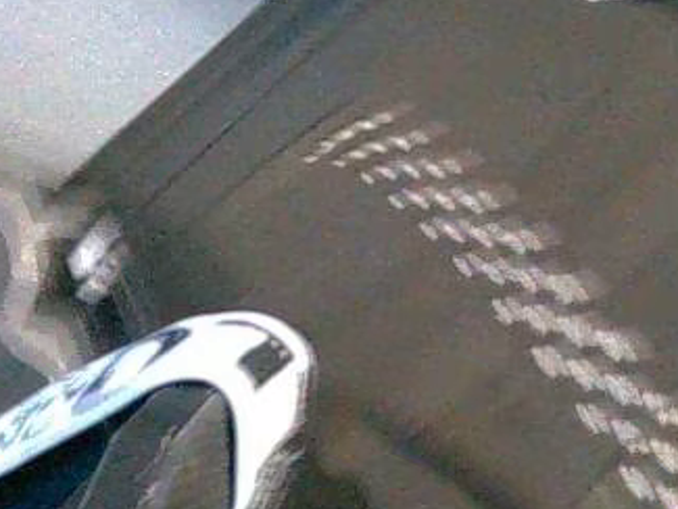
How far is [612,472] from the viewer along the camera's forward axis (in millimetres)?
257

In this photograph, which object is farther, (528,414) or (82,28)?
(82,28)

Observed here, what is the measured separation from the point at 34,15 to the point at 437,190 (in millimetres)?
310

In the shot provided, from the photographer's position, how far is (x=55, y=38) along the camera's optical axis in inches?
20.98

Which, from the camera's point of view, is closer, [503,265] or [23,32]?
[503,265]

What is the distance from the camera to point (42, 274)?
39.9 centimetres

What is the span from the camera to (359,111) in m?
0.370

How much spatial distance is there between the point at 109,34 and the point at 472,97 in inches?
11.30

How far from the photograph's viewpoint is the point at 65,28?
20.92 inches

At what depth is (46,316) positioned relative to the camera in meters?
0.395

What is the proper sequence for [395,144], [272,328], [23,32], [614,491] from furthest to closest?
[23,32] → [395,144] → [614,491] → [272,328]

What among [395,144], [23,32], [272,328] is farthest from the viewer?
[23,32]

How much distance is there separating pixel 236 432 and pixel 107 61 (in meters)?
0.486

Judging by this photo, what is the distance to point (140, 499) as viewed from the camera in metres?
0.079

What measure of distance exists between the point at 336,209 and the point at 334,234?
12 millimetres

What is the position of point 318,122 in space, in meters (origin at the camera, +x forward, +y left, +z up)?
(0.380, 0.009, 0.059)

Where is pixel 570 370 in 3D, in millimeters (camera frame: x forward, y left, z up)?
(278, -78, -39)

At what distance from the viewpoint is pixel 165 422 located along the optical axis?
0.091m

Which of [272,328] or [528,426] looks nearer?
[272,328]

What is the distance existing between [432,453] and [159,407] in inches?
8.01

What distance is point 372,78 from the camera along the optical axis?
372 millimetres

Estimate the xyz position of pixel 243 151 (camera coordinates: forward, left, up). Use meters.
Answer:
(0.395, 0.043, 0.047)

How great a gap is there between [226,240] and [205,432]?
0.935 feet
